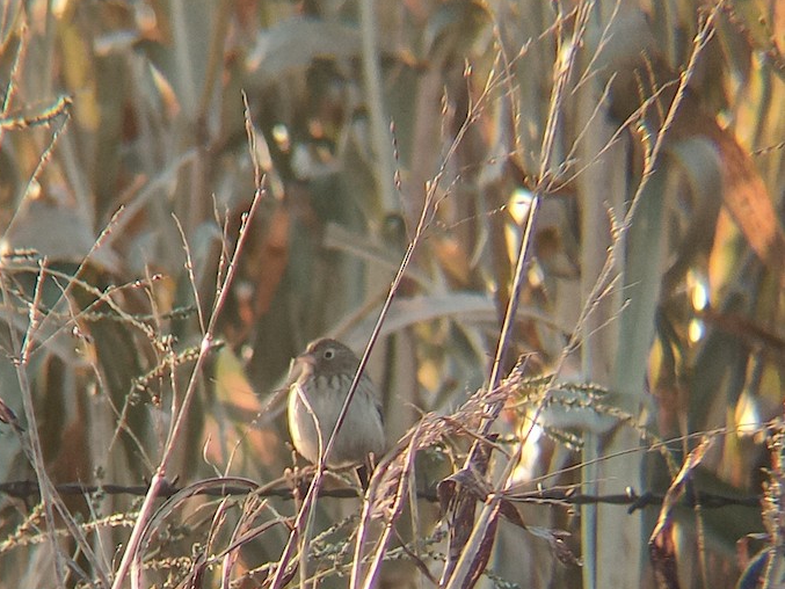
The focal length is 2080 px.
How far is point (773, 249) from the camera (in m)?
1.38
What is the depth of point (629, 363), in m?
1.35
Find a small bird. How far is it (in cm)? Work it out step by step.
Location: (327, 404)
Edge pixels: (313, 341), (353, 464)
Size in pixels = √((353 − 313)² + (464 − 341)²) = 129 px
True size ≈ 9.5 cm
Distance from the camera = focal length × true size ÷ size in pixels = 2080 × 9.5 ÷ 129 = 153.2 cm
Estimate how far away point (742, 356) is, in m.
1.38
